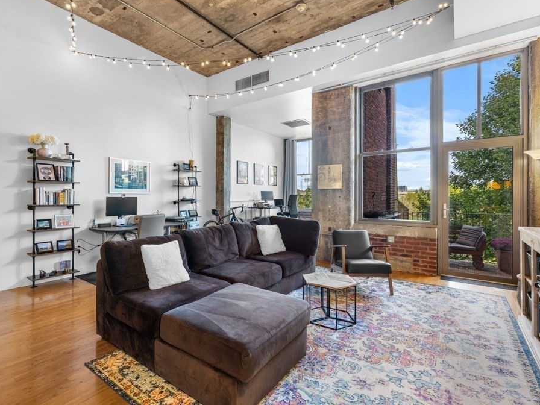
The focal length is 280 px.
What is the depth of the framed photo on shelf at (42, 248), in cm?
402.0
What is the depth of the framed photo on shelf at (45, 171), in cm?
405.1
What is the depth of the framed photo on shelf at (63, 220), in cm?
426.6
